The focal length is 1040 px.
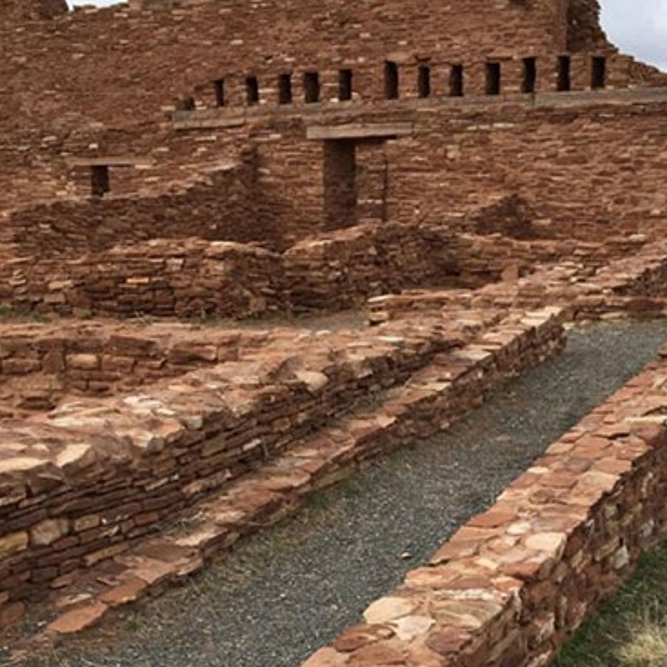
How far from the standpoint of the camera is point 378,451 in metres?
7.23

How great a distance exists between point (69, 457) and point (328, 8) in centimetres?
1799

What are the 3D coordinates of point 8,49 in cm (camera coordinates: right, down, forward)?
(-774, -678, 2572)

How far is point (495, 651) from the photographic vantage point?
4.18m

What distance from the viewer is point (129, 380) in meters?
9.45

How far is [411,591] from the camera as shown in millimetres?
4415

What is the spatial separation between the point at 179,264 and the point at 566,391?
656cm

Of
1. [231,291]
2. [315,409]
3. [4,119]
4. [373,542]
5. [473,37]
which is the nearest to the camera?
[373,542]

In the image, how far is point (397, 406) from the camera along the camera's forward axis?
7603 millimetres

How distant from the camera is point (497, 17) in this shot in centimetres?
1911

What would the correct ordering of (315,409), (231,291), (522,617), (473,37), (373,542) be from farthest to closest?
1. (473,37)
2. (231,291)
3. (315,409)
4. (373,542)
5. (522,617)

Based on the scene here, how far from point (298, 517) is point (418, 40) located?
15397 millimetres

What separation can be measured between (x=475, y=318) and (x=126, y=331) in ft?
10.8

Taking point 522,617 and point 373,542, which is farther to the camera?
point 373,542

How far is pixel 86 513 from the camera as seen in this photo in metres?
5.32

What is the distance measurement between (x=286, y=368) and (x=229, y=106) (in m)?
15.5

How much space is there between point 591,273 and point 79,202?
8158 millimetres

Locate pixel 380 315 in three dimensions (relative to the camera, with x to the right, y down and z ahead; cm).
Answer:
(55, -21, 1196)

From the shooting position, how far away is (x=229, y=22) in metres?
22.8

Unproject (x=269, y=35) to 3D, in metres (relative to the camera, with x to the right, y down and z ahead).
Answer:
(-1.33, -6.33, 22.36)

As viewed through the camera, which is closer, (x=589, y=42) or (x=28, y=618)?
(x=28, y=618)

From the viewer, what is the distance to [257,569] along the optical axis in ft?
18.0

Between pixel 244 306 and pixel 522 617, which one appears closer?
pixel 522 617
